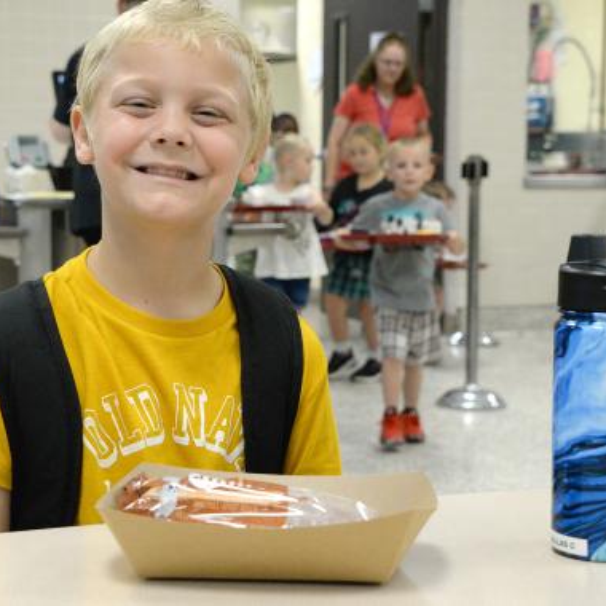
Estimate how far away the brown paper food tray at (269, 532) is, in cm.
83.5
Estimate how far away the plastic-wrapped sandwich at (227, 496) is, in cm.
89.5
